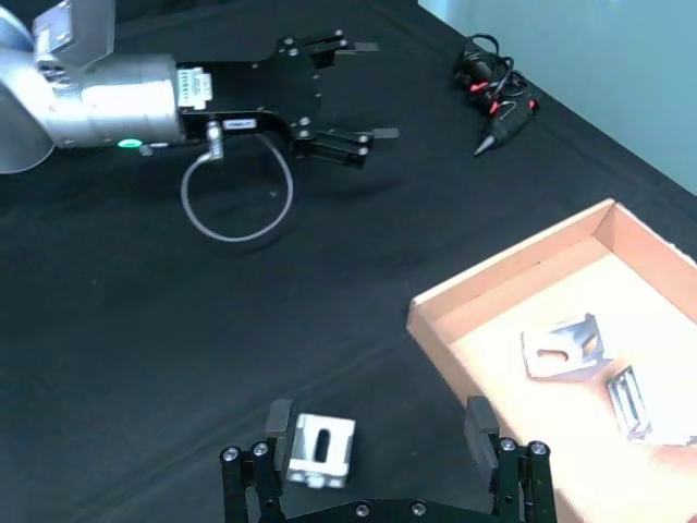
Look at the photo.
Has the black table @ (x=131, y=328) got more than 30 in of space between it and the camera? True or false? false
How much distance separates the camera from the cardboard box @ (x=506, y=271)? Answer in a sentence. The cardboard box @ (x=506, y=271) lies at roughly 13.0 in from the camera.
How far are the spot at (x=517, y=508) and the silver angle iron @ (x=320, y=449) from each other? Answer in a sentence. The segment joining the spot at (x=517, y=508) and the silver angle iron @ (x=320, y=449) has a length of 6.7 in.
distance camera the silver angle iron @ (x=320, y=449)
Answer in a sentence. In camera coordinates, the silver angle iron @ (x=320, y=449) has a depth of 10.4 in.
Which has the lower depth value, the spot at (x=661, y=497) or the spot at (x=219, y=270)? Answer in a sentence. From the camera's viewpoint, the closer of the spot at (x=661, y=497) and the spot at (x=219, y=270) is the spot at (x=661, y=497).
Depth estimate for the spot at (x=473, y=107), please. Answer in a sentence. The range from the camera to the spot at (x=473, y=107) is 19.1 in.
Estimate the extra distance from the camera to the spot at (x=225, y=319) compared with the spot at (x=517, y=508). Answer in a sentence. Compared with the spot at (x=517, y=508), the spot at (x=225, y=319) is farther from the lens by 8.1 in.
Compute the depth of the spot at (x=339, y=150) in camera coordinates. Tell me briefly. The depth of the spot at (x=339, y=150) is 11.7 in.
